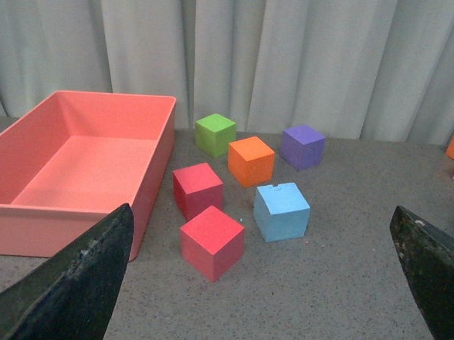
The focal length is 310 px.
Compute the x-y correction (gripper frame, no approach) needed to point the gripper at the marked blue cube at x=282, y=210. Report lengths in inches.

Right 2.3 in, then down 8.0 in

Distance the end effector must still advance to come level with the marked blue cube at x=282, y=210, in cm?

24.9 cm

